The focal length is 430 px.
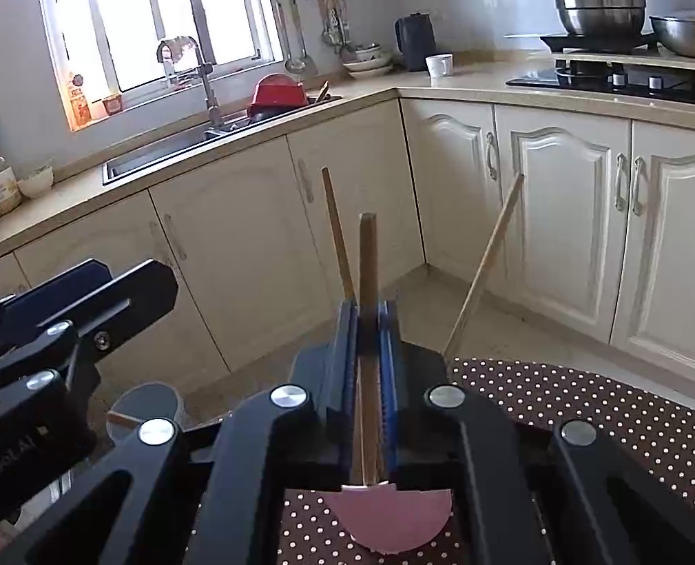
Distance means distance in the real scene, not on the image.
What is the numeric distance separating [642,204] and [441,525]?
34.29 inches

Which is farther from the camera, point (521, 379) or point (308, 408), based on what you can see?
point (521, 379)

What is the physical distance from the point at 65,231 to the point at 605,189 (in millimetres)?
1362

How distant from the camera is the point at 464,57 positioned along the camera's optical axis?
1.72 m

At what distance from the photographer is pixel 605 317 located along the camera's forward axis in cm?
102.5

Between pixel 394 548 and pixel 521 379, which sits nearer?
pixel 394 548

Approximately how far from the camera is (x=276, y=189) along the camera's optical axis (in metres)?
1.25

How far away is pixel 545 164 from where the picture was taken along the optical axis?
0.99 metres

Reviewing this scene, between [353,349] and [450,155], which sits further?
[450,155]

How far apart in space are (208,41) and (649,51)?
1.76 metres

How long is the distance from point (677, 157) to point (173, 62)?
64.05 inches

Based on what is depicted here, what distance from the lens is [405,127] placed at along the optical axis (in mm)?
1425

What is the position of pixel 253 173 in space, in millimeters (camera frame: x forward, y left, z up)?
(1194, 276, 311)

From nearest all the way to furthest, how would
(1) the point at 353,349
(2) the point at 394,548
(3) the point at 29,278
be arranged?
(1) the point at 353,349 < (2) the point at 394,548 < (3) the point at 29,278

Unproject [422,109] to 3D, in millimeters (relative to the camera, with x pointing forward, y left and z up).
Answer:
(1309, -248, 568)

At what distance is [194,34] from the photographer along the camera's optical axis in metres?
1.59

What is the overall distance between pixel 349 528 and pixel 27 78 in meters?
1.76

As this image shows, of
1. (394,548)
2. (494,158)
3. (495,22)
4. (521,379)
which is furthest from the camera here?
(495,22)

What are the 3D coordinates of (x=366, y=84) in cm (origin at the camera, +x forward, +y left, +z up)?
(157.1, -7.4, 78.7)

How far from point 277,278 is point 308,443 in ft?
4.26

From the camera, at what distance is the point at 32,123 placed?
3.970 ft

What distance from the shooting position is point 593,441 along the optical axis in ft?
0.21

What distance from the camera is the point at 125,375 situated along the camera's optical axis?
3.901 feet
